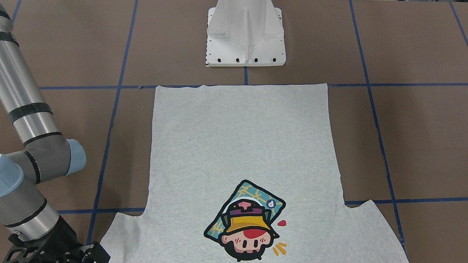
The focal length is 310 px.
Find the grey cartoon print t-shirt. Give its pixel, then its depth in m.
(245, 218), 0.814 m
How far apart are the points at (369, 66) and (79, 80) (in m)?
0.942
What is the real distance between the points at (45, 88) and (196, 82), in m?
0.461
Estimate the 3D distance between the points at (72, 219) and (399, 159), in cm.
91.1
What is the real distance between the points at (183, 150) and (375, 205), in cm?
55.3
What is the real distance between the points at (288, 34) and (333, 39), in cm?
16.1
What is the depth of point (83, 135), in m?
0.902
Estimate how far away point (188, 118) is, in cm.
93.1
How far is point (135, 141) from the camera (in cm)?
89.6
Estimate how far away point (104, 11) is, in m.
1.115
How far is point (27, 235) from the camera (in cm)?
55.3
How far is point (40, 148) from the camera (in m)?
0.651
